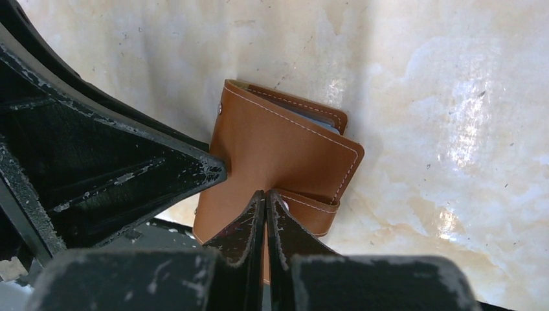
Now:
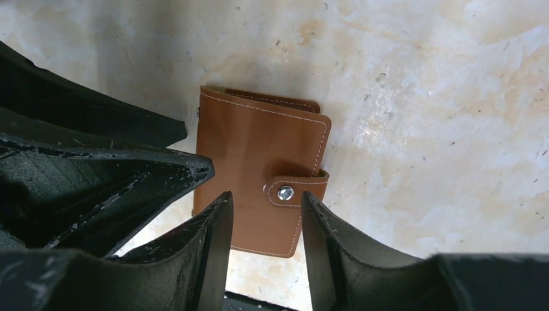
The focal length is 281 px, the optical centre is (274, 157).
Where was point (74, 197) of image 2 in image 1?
moved
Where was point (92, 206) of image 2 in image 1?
moved
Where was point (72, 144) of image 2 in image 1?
moved
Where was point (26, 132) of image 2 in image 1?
moved
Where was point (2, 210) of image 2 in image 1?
moved
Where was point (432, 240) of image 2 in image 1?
[432, 102]
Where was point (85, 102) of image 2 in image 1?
moved
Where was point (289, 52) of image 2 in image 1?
out of view
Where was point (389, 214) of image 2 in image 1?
[356, 75]
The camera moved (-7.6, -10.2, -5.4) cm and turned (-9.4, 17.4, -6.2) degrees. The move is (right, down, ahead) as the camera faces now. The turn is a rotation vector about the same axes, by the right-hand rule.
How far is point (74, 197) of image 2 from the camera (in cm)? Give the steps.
Same point in image 1: it moved, so can't triangulate
Depth ~ 11.4 cm
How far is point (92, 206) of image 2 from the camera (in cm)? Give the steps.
Same point in image 1: it moved, so can't triangulate
Depth ~ 11.7 cm
